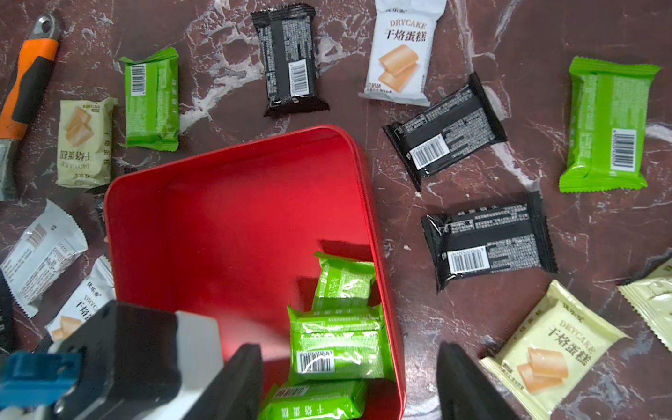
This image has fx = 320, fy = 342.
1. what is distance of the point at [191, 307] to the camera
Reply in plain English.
Somewhere near 28.6 centimeters.
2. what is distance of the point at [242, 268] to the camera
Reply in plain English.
Somewhere near 27.4 centimeters.
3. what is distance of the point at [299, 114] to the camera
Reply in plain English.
Somewhere near 26.2 centimeters.
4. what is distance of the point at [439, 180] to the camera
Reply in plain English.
Somewhere near 24.2 centimeters.
